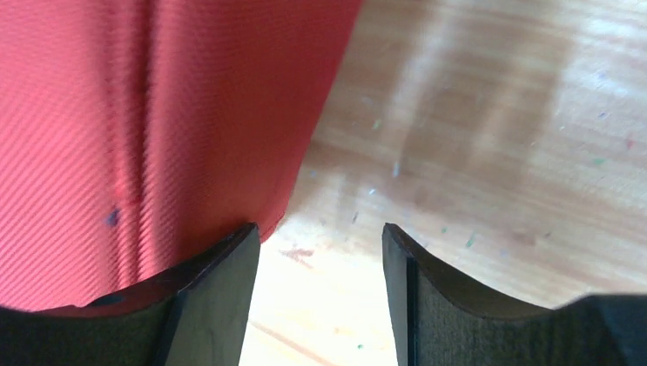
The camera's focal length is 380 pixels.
(1) Which has the larger depth value, point (527, 275) or point (10, 192)?
A. point (527, 275)
B. point (10, 192)
Solution: A
(2) Less than 70 millimeters from the camera: is that where point (477, 3) is?
A. No
B. Yes
Solution: A
(3) Of the kit @ (126, 106) and point (246, 176), which one is farther from the camera?
A. point (246, 176)
B. the kit @ (126, 106)
Solution: A
(4) Is the separation between point (119, 149) and the camera under 130 millimeters?
A. No
B. Yes
Solution: B
(5) I'm wondering how far point (10, 192) is from the kit @ (126, 106).
A. 45 millimeters
B. 65 millimeters
Solution: A
